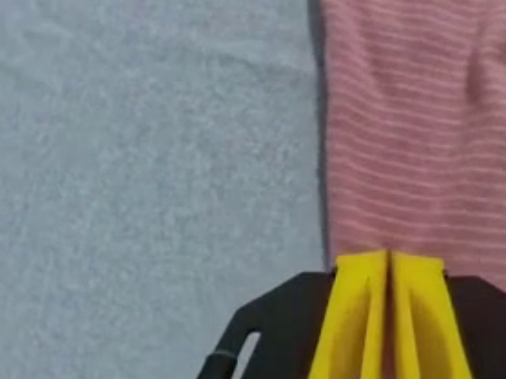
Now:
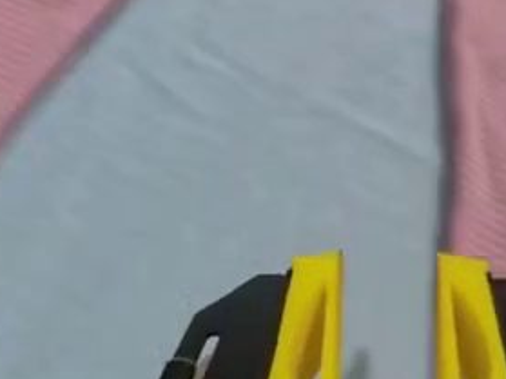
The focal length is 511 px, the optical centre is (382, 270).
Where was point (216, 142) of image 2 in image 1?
[65, 111]
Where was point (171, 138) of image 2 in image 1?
[24, 120]
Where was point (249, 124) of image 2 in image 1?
[96, 82]
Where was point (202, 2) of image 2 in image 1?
out of view
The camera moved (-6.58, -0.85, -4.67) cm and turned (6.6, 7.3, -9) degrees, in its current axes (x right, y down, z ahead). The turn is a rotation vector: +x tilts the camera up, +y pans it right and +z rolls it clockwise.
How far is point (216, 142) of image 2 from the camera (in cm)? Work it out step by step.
Match in image 1: (65, 111)
Lens distortion: too large to triangulate
Depth by eye ≈ 21.3 cm
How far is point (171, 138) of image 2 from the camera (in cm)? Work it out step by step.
Match in image 1: (24, 120)
Lens distortion: too large to triangulate
Depth by eye ≈ 20.9 cm
